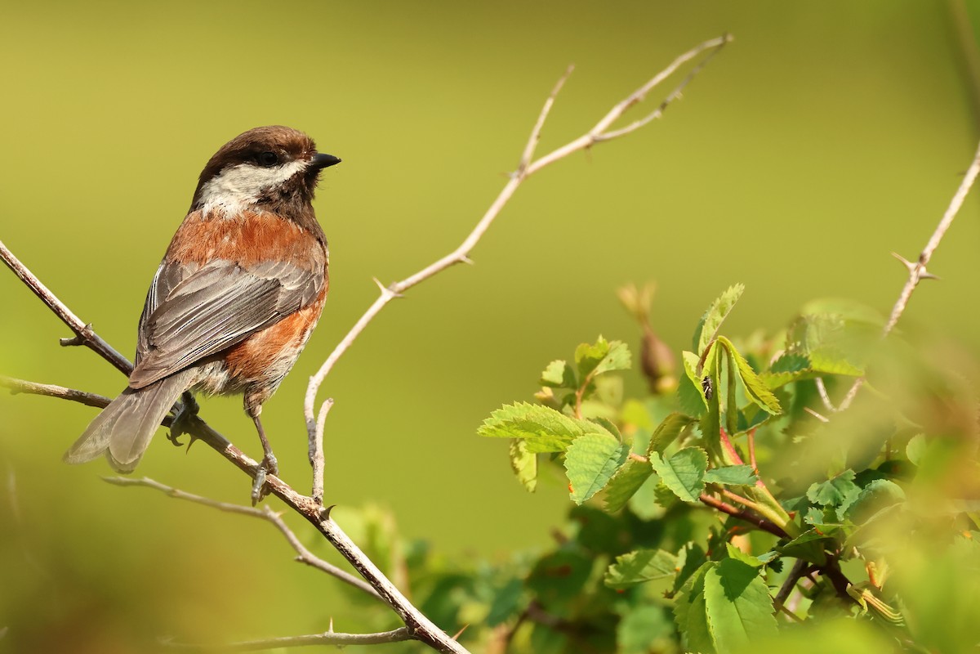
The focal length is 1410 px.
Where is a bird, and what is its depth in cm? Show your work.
Location: (225, 296)
Edge pixels: (131, 470), (305, 134)
Apparent size = √((305 − 131)² + (470 − 134)²) = 378 px
Real size ≈ 13.3 cm
Distance = focal length × real size / apparent size = 1410 × 13.3 / 378 = 49.6 cm
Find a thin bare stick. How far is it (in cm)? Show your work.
Location: (505, 196)
Edge pixels: (303, 408), (726, 34)
Apparent size = √((726 − 303)² + (408 − 34)²) = 565 px
Real size ≈ 16.8 cm
Distance = focal length × real size / apparent size = 1410 × 16.8 / 565 = 41.9 cm
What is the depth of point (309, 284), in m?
0.51
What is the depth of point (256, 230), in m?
0.52
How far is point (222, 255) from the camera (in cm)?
50.3
